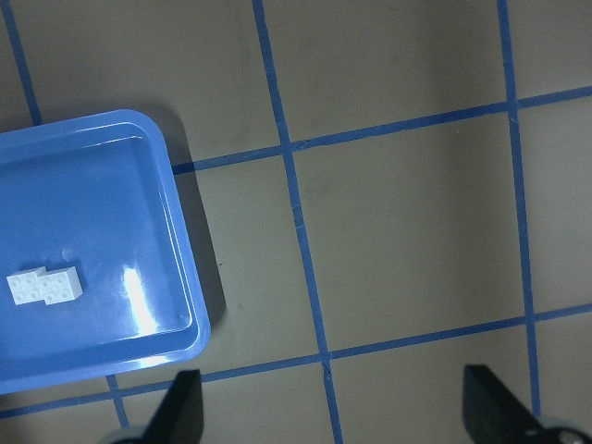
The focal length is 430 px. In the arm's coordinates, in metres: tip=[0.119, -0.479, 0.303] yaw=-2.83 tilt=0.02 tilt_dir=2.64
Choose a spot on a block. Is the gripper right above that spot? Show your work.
Block: at (23, 282)
Going straight down, the gripper lands at: (306, 239)
Gap right in the image ≈ -0.299 m
Gap up in the image ≈ -0.034 m
Image right, in the arm's axes = (cos(yaw), sin(yaw)) = (cos(-2.83), sin(-2.83)) = (-0.952, -0.307)
Image up, in the arm's axes = (-sin(yaw), cos(yaw)) = (0.307, -0.952)
Move = gap right × image right + gap up × image up = -0.299 × (-0.952, -0.307) + (-0.034) × (0.307, -0.952) = (0.274, 0.124) m
Goal = tip + move = (0.119, -0.479) + (0.274, 0.124) = (0.393, -0.355) m
Length of the move = √(0.274² + 0.124²) = 0.301 m
Lined up (within 0.02 m)? 0.301 ≥ 0.02, so no
